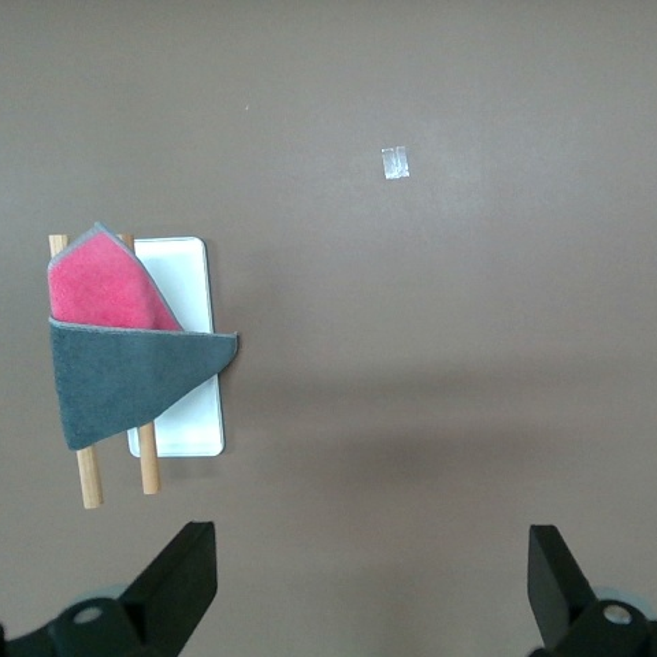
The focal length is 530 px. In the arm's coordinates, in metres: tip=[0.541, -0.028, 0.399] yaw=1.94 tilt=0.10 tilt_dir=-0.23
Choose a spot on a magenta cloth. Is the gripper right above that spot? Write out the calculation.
Magenta cloth: pixel (100, 286)
Going straight down, the gripper lands at: (420, 327)
Gap right in the image ~ -0.264 m
Gap up in the image ~ 0.057 m
Image right, in the arm's axes = (cos(yaw), sin(yaw)) = (cos(1.94), sin(1.94)) = (-0.361, 0.933)
Image up, in the arm's axes = (-sin(yaw), cos(yaw)) = (-0.933, -0.361)
Move = gap right * image right + gap up * image up = -0.264 * (-0.361, 0.933) + 0.057 * (-0.933, -0.361) = (0.042, -0.267) m
New position = tip + move = (0.541, -0.028) + (0.042, -0.267) = (0.583, -0.295) m
Length of the move = sqrt(0.042**2 + (-0.267)**2) = 0.270 m
Lined up (within 0.02 m)? 0.270 >= 0.02, so no
